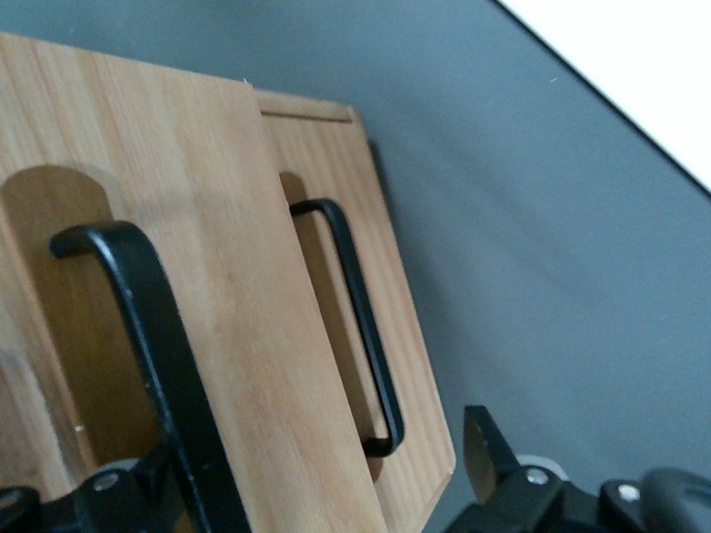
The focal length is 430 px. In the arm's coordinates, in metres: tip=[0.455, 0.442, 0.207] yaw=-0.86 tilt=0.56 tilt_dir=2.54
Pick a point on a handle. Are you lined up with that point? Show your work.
Handle: pixel (373, 446)
Spot straight below the gripper: (333, 414)
Offset right in the picture ≈ -0.036 m (as if seen from straight overhead; perspective puts the point's pixel right of the landing spot)
Offset up in the picture ≈ -0.089 m
Picture right, in the arm's axes = (cos(yaw), sin(yaw)) = (cos(-0.86), sin(-0.86)) = (0.652, -0.758)
Picture up, in the arm's axes = (-sin(yaw), cos(yaw)) = (0.758, 0.652)
Move = offset right · picture right + offset up · picture up = -0.036 · (0.652, -0.758) + (-0.089) · (0.758, 0.652) = (-0.091, -0.031) m
Target = tip + move = (0.455, 0.442) + (-0.091, -0.031) = (0.364, 0.411) m
Distance to move = √((-0.091)² + (-0.031)²) = 0.096 m
Lined up (within 0.02 m)? 0.096 ≥ 0.02, so no
